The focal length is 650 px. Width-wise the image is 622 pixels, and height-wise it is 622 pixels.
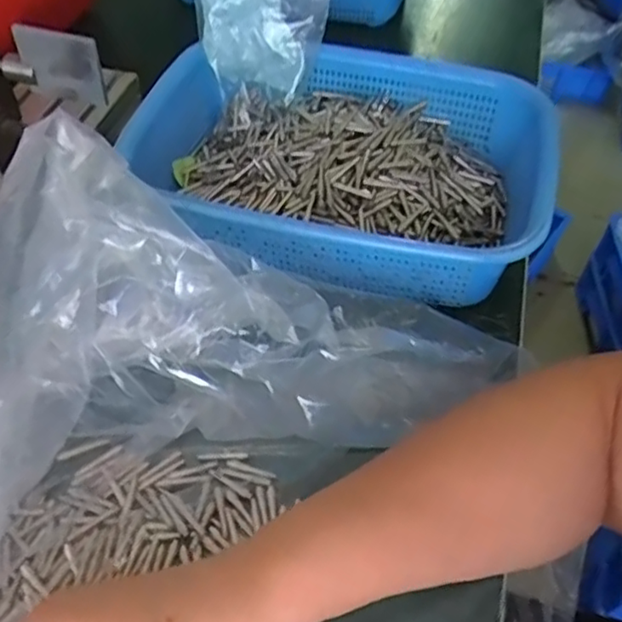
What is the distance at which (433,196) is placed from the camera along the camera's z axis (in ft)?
1.527

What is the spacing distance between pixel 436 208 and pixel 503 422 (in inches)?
7.94

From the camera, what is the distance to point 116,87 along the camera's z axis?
58.1cm

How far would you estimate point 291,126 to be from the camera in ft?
1.626

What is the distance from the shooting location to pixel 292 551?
0.816ft

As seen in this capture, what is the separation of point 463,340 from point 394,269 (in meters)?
0.063

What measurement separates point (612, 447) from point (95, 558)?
25.8 cm

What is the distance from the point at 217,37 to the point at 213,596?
1.355ft

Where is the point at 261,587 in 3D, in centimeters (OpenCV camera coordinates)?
(-1.8, 10.2, 23.6)

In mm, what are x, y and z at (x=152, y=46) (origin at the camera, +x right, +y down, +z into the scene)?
(-222, -371, 922)

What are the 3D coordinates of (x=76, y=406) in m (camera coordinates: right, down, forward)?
(-0.099, 0.040, 0.275)

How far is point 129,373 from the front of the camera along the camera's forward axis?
305mm

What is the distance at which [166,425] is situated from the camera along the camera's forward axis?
312 millimetres

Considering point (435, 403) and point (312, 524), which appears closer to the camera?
point (312, 524)

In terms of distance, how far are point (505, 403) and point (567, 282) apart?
133.5cm

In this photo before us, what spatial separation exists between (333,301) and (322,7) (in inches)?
9.70

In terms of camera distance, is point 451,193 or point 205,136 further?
point 205,136

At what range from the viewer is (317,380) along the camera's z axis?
0.317m

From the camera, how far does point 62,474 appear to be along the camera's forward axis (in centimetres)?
35.8

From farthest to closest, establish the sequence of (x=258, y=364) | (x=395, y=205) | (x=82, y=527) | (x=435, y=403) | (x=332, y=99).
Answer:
(x=332, y=99), (x=395, y=205), (x=435, y=403), (x=82, y=527), (x=258, y=364)

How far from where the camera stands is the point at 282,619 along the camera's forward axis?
0.779 feet

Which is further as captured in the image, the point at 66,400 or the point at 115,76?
the point at 115,76

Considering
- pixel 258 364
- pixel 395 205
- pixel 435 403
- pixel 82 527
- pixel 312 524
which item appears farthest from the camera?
pixel 395 205
